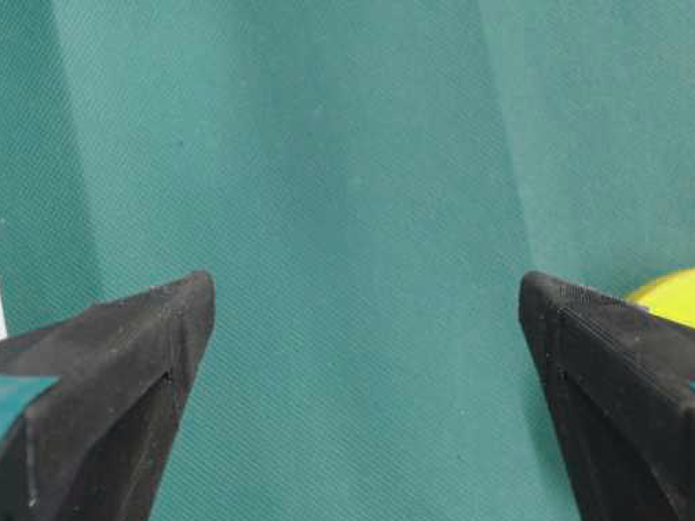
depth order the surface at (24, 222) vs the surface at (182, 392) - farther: the surface at (24, 222)
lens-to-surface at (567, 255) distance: 23.9 cm
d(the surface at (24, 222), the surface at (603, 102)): 16.5 cm
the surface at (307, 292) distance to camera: 24.2 cm
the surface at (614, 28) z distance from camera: 24.3 cm
